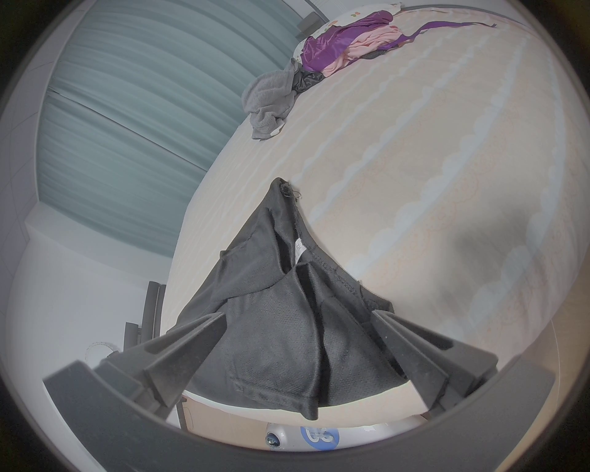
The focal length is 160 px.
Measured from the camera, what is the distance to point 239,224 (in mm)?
289

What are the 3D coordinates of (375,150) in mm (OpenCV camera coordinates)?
(81, -87, 139)

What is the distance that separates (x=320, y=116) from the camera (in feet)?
0.77

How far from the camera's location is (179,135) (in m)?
1.11

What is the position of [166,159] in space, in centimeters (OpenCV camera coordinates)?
(-125.8, -75.6, 120.2)

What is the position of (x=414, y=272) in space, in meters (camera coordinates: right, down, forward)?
(0.078, 0.023, 0.087)

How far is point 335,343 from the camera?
96 mm

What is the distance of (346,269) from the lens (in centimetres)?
12.4

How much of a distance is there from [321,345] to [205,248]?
39.9cm

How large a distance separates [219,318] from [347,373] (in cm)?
8.8

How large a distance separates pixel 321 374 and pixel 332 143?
0.24m

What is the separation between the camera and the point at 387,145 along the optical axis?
0.13 metres

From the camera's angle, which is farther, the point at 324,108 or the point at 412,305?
the point at 324,108

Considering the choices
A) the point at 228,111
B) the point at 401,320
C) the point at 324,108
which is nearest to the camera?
the point at 401,320

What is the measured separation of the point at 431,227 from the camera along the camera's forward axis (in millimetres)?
87

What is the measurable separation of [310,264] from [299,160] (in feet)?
0.55

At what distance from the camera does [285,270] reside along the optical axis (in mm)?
150

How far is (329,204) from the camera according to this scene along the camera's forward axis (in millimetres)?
159

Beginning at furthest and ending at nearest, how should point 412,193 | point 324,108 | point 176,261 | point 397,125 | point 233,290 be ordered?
point 176,261 → point 324,108 → point 233,290 → point 397,125 → point 412,193

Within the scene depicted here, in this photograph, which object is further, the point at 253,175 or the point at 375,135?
the point at 253,175

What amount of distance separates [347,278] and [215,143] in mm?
1682

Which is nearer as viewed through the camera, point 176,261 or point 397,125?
point 397,125

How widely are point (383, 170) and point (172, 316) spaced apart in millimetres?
768
